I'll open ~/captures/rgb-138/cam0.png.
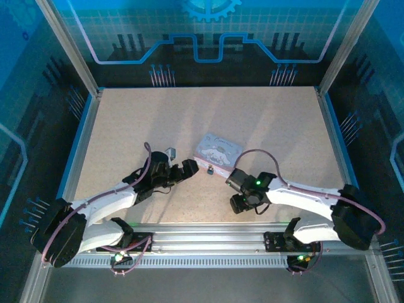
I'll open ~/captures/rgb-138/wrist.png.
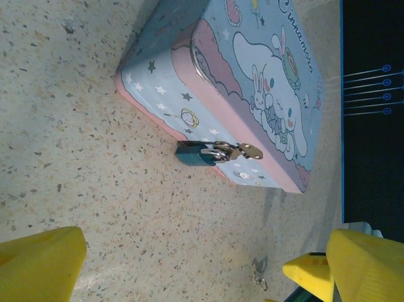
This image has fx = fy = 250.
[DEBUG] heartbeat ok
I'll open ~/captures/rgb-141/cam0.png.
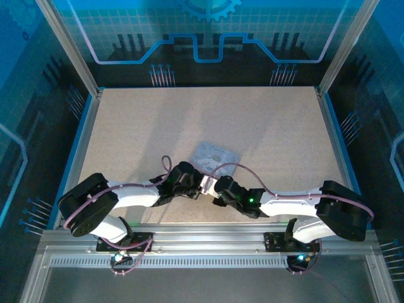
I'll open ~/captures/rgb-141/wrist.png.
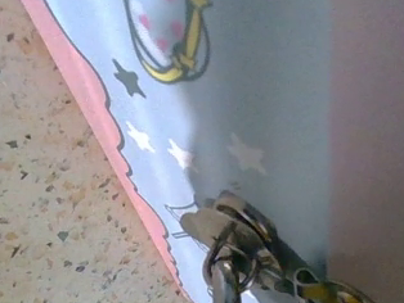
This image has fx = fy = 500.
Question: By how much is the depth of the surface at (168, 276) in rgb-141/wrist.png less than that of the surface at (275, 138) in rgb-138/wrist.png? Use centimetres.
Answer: 2.4 centimetres

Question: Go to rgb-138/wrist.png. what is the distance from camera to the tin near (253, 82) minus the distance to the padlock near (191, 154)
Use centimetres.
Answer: -4.0 centimetres

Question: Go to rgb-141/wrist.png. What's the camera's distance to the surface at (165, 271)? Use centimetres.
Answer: 14.8 centimetres

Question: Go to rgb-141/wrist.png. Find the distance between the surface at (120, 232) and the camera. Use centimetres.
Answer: 12.5 centimetres

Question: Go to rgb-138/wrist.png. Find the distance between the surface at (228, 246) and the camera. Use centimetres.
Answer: 25.6 centimetres

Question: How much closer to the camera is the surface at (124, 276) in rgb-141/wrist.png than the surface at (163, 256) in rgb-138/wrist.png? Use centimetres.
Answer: 5.8 centimetres

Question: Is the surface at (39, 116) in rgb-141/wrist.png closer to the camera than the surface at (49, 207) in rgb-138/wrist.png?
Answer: Yes

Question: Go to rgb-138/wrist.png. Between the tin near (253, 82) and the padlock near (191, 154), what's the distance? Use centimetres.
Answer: 7.2 centimetres

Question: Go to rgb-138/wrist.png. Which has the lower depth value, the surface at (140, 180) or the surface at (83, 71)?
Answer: The surface at (83, 71)

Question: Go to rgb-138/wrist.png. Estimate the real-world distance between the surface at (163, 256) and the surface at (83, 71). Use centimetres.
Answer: 14.5 centimetres

